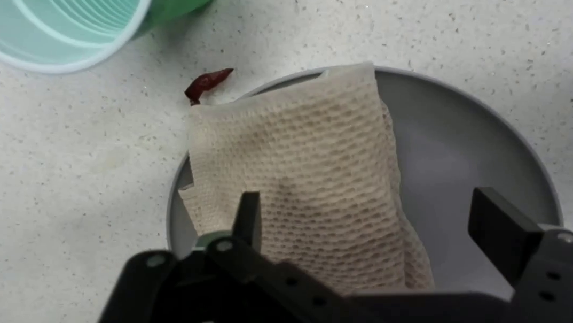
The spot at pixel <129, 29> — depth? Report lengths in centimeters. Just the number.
12.9
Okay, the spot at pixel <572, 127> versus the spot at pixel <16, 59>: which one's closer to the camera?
spot at pixel <16, 59>
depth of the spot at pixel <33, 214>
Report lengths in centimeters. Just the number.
32.3
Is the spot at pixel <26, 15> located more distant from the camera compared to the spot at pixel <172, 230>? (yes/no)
no
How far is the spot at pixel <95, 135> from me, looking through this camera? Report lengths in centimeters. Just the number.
28.5
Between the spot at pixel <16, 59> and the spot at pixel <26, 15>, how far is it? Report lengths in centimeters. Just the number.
3.4
